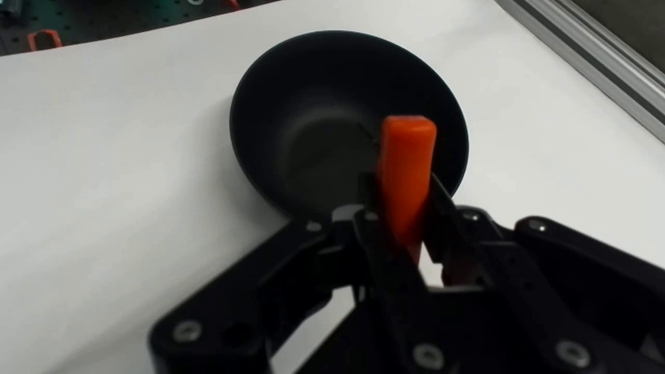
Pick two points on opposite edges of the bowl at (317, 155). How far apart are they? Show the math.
True size ~ 19.0 cm
Edge pixels: (232, 141), (456, 100)
Apparent size = sqrt((456 - 232)**2 + (141 - 100)**2) = 228 px
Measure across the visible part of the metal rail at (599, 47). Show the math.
True size ~ 7.1 cm
Edge pixels: (579, 72), (612, 33)
Apparent size = sqrt((612 - 579)**2 + (72 - 33)**2) = 51 px
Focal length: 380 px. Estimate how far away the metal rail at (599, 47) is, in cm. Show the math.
Depth = focal length * true size / apparent size = 380 * 7.1 / 51 = 52.9 cm
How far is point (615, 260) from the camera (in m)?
0.106
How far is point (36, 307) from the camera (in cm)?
26.4
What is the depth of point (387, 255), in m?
0.100
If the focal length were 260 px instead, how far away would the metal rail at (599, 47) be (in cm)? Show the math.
Depth = focal length * true size / apparent size = 260 * 7.1 / 51 = 36.2 cm
